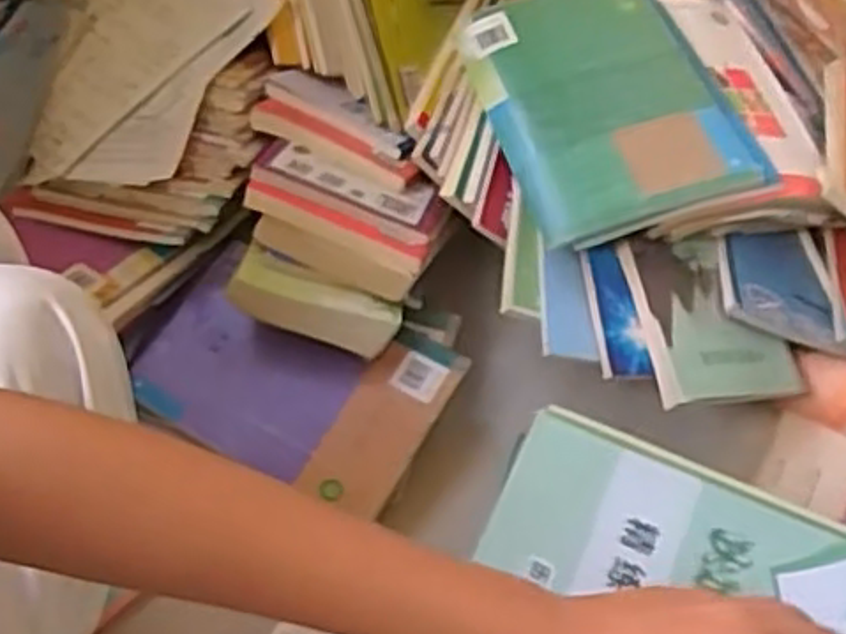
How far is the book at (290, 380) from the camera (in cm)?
91.0
